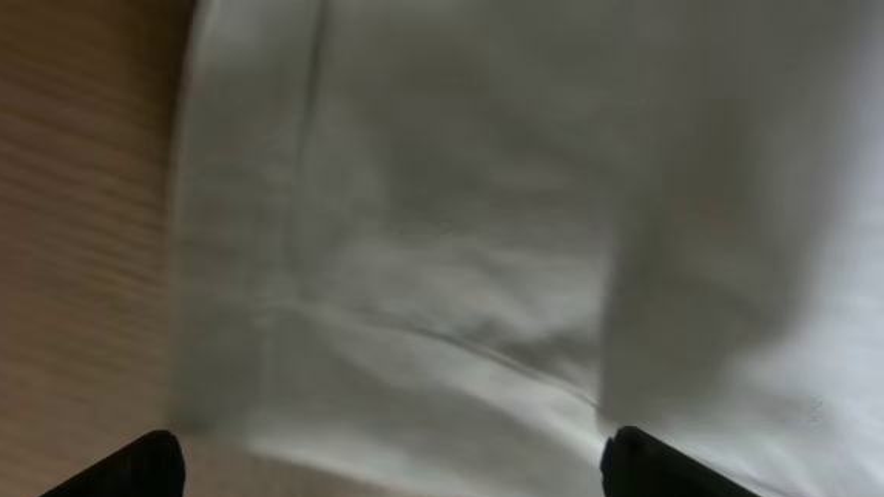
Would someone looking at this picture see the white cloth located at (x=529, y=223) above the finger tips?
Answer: Yes.
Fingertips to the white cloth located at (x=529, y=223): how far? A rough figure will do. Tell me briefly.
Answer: Close to 2 inches.
